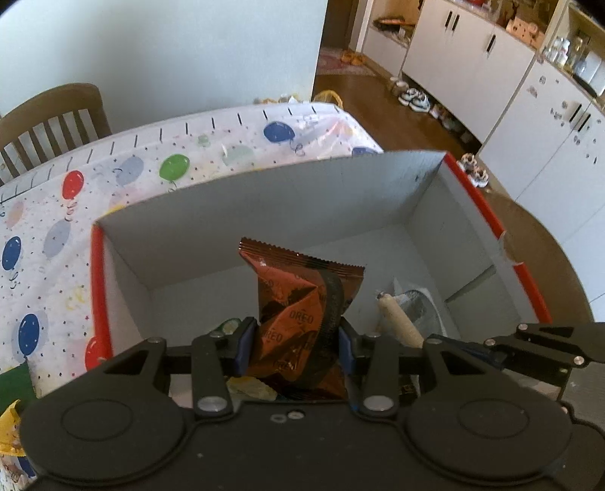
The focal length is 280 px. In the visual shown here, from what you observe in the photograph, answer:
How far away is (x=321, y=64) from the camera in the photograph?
200.5 centimetres

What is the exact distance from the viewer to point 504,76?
3.394 feet

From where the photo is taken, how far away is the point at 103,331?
0.371 ft

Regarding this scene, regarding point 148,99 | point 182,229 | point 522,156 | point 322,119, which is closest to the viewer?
point 182,229

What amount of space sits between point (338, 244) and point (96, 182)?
0.986 ft

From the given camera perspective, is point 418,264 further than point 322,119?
No

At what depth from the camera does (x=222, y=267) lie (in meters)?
0.237

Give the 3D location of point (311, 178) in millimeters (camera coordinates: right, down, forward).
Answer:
(9, -54, 187)

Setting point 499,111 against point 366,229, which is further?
point 499,111

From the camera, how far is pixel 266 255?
155 millimetres

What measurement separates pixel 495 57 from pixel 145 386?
6.448 ft

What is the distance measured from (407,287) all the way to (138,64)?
1.008m

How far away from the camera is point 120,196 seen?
27.1 centimetres

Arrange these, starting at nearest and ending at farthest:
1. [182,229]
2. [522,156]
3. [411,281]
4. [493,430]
[493,430]
[182,229]
[411,281]
[522,156]

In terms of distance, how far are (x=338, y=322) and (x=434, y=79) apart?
2.170 meters

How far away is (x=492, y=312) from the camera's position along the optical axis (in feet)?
0.628

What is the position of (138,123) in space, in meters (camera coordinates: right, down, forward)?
(-0.602, -0.510, 0.859)

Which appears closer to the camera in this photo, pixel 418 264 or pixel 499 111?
pixel 418 264

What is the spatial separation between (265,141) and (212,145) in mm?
66

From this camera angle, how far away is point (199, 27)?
25.19 inches

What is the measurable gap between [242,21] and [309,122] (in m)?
0.706

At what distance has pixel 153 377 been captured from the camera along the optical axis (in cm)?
6.8

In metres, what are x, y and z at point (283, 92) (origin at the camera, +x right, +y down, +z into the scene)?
(-0.056, -0.673, 1.007)
